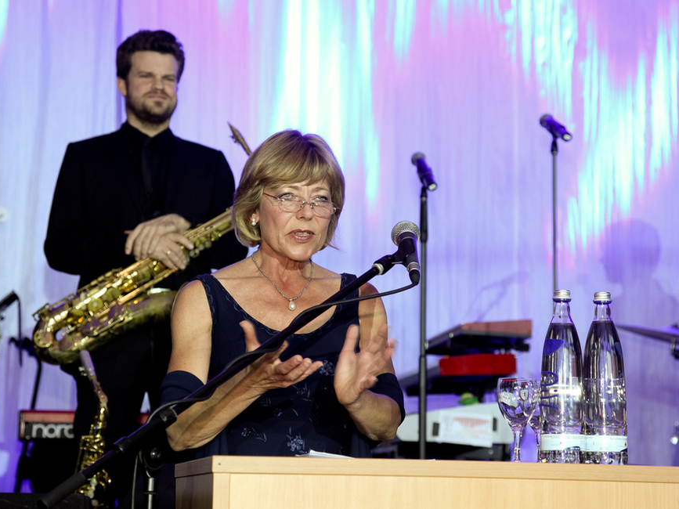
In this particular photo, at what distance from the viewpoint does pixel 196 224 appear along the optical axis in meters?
6.61

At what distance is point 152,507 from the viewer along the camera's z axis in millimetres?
2961

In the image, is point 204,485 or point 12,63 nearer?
point 204,485

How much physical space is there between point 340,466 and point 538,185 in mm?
7428

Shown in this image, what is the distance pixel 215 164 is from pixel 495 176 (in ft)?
9.69

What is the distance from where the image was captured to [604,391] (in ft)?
9.35

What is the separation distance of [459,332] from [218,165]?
1.33m

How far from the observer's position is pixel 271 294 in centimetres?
418

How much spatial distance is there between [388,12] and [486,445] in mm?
3609

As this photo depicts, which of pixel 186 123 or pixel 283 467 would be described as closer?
pixel 283 467

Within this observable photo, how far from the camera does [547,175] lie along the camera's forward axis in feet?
31.1

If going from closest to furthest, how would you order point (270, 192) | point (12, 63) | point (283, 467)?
point (283, 467), point (270, 192), point (12, 63)

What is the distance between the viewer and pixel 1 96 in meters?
8.53

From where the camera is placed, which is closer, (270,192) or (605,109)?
(270,192)

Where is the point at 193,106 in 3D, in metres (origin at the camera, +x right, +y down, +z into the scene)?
(-0.83, -0.84, 8.96)

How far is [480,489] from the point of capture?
89.2 inches

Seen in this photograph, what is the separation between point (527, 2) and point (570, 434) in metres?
7.32

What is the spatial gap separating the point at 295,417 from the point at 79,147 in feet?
10.5

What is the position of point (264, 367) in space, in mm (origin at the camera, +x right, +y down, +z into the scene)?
(-137, 206, 2852)

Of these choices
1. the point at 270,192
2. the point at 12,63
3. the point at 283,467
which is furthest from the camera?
the point at 12,63

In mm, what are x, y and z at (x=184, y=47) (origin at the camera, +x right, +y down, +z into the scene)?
(-891, -1191, 9020)

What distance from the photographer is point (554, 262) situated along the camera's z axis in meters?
7.73

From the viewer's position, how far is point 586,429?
9.17ft
